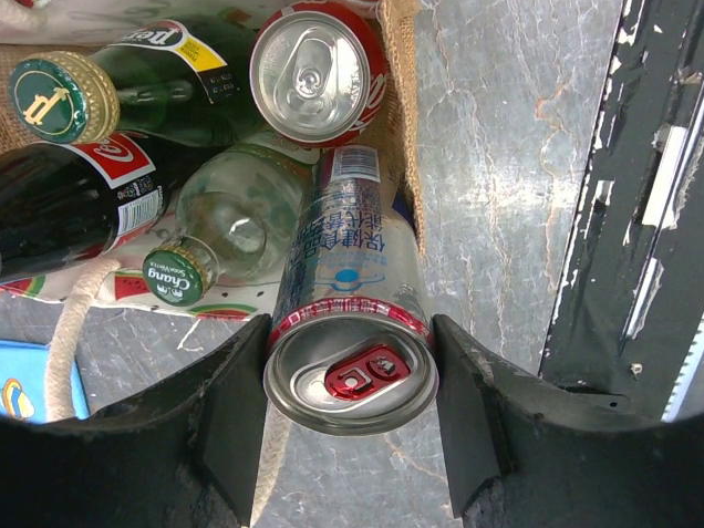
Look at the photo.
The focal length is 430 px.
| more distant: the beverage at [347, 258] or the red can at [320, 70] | the red can |
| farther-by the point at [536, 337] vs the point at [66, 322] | 16.6 centimeters |
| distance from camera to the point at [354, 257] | 13.7 centimeters |
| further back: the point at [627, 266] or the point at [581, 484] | the point at [627, 266] |
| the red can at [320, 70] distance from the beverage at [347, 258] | 9.5 centimeters |
